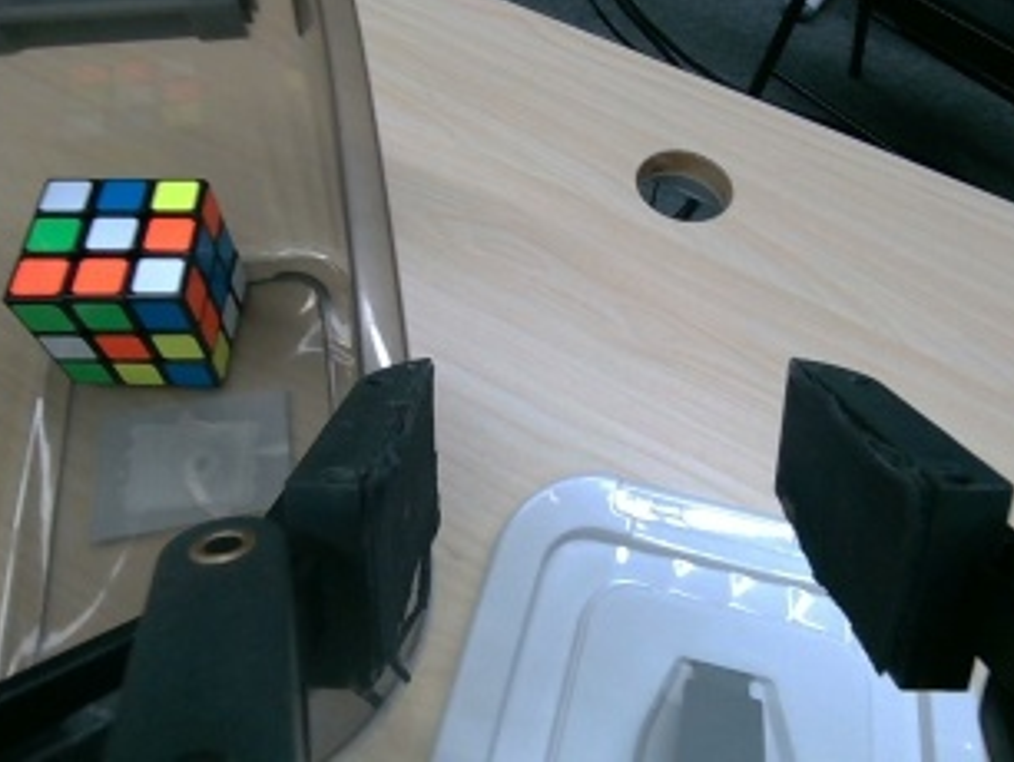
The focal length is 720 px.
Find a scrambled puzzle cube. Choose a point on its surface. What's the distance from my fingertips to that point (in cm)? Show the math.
Where the fingertips would meet: at (602, 405), depth ≈ 11.2 cm
Scrambled puzzle cube: at (124, 296), depth ≈ 23.3 cm
Ahead = object depth − fingertip depth = 23.3 − 11.2 = 12.1 cm
Right of the fingertips ≈ -14.6 cm
Down from the fingertips ≈ -2.8 cm
Straight-line distance = √(ahead² + right² + down²) = √(12.1² + (-14.6)² + (-2.8)²) = 19.2 cm
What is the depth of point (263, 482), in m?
0.27
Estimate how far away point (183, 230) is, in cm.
24.9
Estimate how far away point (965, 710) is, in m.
0.25
